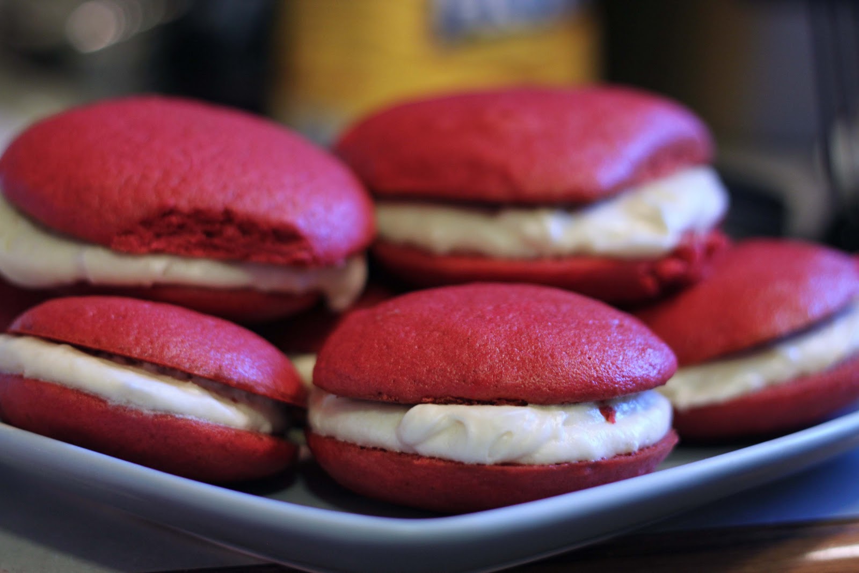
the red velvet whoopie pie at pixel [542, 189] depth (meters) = 0.230
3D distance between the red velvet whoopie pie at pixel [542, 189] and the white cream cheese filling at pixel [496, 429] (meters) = 0.060
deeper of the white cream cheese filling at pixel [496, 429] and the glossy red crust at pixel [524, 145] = glossy red crust
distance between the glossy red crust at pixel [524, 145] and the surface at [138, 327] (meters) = 0.083
